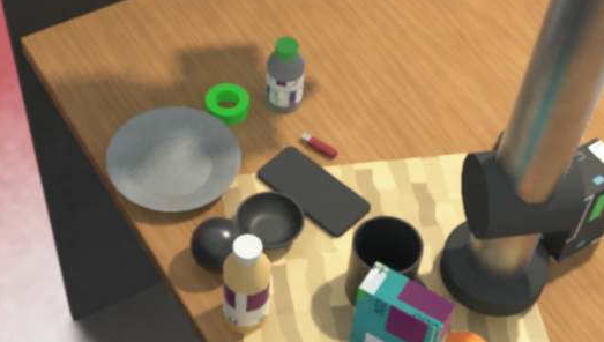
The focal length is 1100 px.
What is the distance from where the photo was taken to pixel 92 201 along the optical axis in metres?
1.870

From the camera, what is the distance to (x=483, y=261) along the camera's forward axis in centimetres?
124.8

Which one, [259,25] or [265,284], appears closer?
[265,284]

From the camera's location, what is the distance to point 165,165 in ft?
4.545

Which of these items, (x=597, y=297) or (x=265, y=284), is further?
(x=597, y=297)

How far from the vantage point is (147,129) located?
1.410 metres

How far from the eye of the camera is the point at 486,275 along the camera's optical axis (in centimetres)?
126.3

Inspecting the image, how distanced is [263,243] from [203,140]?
17.5 centimetres

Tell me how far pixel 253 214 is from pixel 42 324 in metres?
0.917

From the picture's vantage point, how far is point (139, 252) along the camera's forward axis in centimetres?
206.0

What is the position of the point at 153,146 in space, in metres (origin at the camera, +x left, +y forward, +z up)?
(0.191, 1.404, 0.032)

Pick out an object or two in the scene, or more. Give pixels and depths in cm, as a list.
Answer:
- phone (314, 191): 136.8 cm
- plug (319, 146): 141.2 cm

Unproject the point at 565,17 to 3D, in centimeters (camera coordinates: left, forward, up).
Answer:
(-22.4, 95.0, 13.0)

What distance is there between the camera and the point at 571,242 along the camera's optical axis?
1.305 metres

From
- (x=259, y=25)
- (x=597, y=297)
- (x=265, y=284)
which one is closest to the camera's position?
(x=265, y=284)

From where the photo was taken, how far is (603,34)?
0.946 metres

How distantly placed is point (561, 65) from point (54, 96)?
2.409 ft

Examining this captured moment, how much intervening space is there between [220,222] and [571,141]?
0.411m
